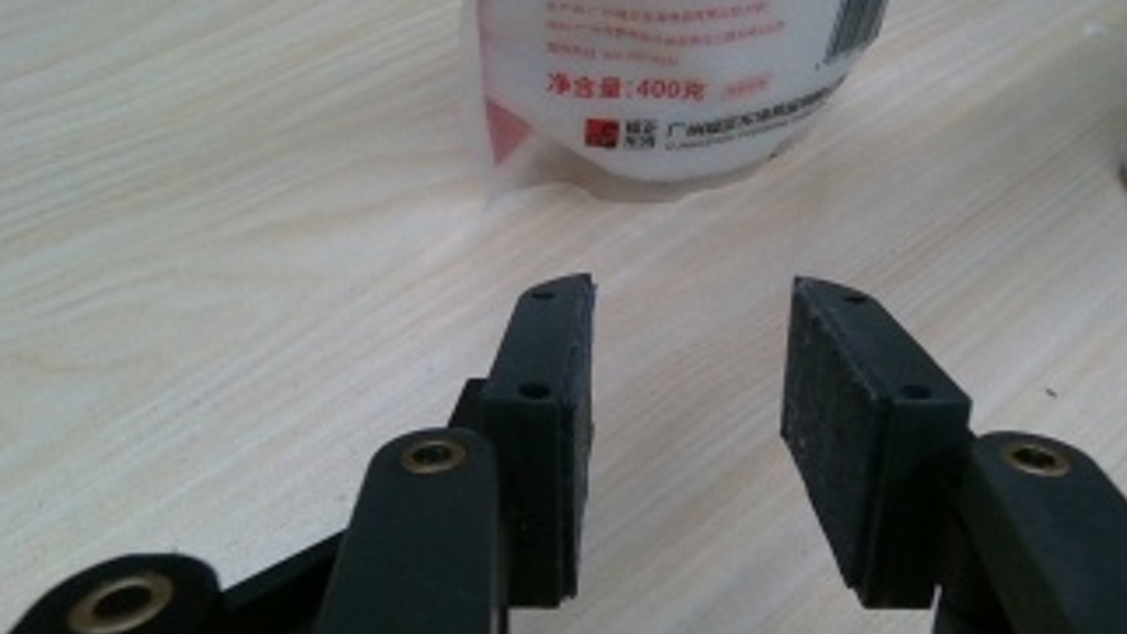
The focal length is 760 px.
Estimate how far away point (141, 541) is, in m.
0.146
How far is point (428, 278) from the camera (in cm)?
18.9
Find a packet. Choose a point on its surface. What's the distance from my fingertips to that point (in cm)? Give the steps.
Where the fingertips would meet: at (673, 310), depth: about 10.8 cm
Packet: at (663, 36), depth: about 16.8 cm
Ahead = object depth - fingertip depth = 16.8 - 10.8 = 6.0 cm
Right of the fingertips: about 0.0 cm
Down from the fingertips: about -6.3 cm
Total distance = sqrt(ahead^2 + right^2 + down^2) = sqrt(6.0^2 + 0.0^2 + (-6.3)^2) = 8.7 cm
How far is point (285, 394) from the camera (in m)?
0.167
